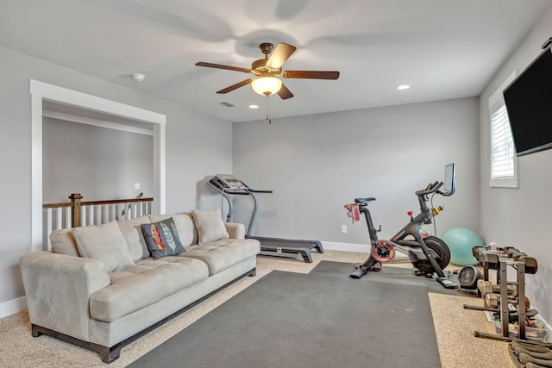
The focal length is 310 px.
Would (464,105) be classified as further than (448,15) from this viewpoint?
Yes

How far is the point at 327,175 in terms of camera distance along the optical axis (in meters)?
5.59

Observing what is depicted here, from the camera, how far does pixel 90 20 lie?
2.35 meters

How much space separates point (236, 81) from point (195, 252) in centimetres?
209

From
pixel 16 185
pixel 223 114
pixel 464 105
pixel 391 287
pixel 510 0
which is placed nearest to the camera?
pixel 510 0

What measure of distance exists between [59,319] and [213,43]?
99.2 inches

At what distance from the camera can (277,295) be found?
326 centimetres

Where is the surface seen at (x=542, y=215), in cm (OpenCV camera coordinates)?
(204, 24, 234)

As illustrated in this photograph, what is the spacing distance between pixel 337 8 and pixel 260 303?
2.65 meters

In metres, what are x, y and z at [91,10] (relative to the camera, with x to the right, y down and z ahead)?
(-1.33, -1.25, 2.22)

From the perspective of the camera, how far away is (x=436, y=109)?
190 inches

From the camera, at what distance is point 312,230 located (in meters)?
5.71

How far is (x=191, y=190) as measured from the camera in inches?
207

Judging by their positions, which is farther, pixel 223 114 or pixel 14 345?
pixel 223 114

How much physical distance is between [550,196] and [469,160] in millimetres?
2680

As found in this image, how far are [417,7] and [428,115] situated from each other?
3.03 meters

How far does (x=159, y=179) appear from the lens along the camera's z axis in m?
4.59

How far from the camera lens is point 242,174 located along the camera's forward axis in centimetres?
637

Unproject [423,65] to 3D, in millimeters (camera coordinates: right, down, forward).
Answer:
(1612, -1288, 3344)

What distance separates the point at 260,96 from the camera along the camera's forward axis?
4492mm

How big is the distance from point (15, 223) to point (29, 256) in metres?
0.75

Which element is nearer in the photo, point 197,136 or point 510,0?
point 510,0

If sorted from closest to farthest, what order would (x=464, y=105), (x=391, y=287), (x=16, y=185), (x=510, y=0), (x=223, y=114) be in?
(x=510, y=0) → (x=16, y=185) → (x=391, y=287) → (x=464, y=105) → (x=223, y=114)
